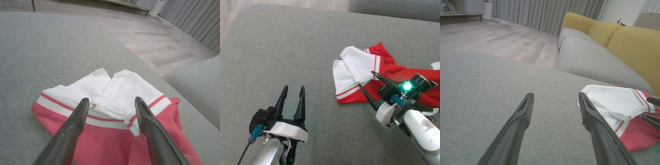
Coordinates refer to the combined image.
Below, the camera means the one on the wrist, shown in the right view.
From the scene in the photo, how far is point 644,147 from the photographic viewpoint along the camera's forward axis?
0.587ft

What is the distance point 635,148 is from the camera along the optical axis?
0.17 meters

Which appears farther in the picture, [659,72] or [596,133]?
[659,72]

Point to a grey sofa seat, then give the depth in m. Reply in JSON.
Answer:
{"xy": [591, 61], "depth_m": 0.660}

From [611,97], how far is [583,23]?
2647 millimetres

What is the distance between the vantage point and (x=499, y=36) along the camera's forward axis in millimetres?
1831

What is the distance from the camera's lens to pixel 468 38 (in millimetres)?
1467

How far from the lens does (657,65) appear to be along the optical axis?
2.310 ft

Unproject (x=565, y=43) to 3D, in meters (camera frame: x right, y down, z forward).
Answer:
(0.161, -0.418, 1.205)

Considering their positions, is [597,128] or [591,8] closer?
[597,128]

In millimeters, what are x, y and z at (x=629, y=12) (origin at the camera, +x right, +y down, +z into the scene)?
(1236, -1089, 1673)

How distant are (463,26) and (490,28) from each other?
0.43 metres

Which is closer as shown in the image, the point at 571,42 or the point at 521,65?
the point at 521,65

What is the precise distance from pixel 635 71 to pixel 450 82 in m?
1.11

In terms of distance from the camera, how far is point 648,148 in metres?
0.19

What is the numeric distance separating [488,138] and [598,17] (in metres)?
3.69

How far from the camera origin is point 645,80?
29.72 inches

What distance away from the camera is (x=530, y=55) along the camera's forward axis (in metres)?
1.49
